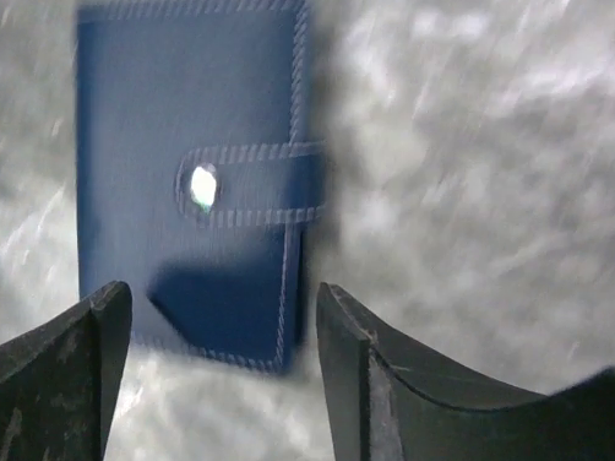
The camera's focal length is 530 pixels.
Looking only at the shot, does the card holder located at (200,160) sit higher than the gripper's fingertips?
yes
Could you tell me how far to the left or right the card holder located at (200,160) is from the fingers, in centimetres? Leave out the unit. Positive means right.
-0.7
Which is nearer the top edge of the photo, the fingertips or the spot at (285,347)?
the fingertips
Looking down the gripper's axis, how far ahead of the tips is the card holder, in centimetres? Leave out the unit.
3.0
